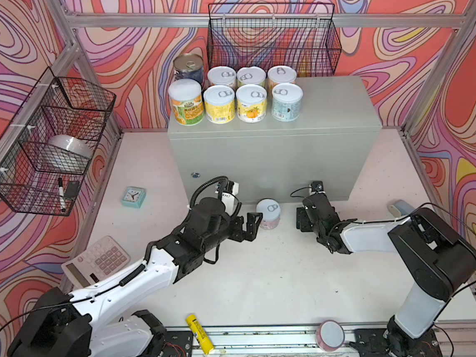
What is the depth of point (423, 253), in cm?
49.1
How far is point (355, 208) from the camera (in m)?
1.014
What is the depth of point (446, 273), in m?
0.475
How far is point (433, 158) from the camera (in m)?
1.117
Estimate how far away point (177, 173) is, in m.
0.868
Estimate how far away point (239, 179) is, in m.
1.029
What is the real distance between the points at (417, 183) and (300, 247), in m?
0.506
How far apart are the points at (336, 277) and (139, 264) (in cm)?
56.4
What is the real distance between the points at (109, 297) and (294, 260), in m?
0.561
